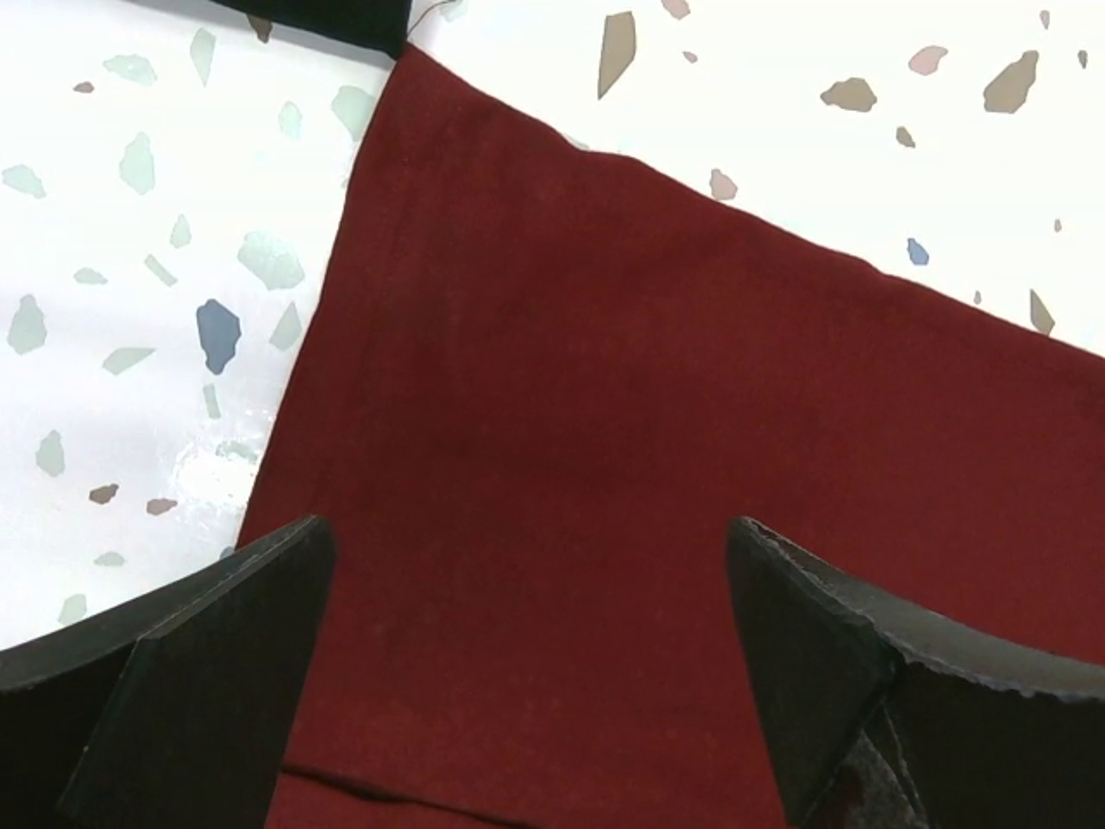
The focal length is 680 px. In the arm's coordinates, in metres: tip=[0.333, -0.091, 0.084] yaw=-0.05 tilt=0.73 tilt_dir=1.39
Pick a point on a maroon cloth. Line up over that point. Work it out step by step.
Maroon cloth: pixel (570, 363)
Going straight down, the gripper lands at: (509, 470)
Gap right in the picture ≈ 0.020 m
Gap up in the picture ≈ 0.034 m
Picture right, in the arm's axes = (cos(yaw), sin(yaw)) = (cos(-0.05), sin(-0.05)) = (0.999, -0.050)
Picture up, in the arm's axes = (-sin(yaw), cos(yaw)) = (0.050, 0.999)
Move = gap right × picture right + gap up × picture up = 0.020 × (0.999, -0.050) + 0.034 × (0.050, 0.999) = (0.022, 0.033) m
Target = tip + move = (0.333, -0.091) + (0.022, 0.033) = (0.355, -0.058) m
Length of the move = √(0.022² + 0.033²) = 0.040 m
Lined up before the move (within 0.02 m)? 0.040 ≥ 0.02, so no
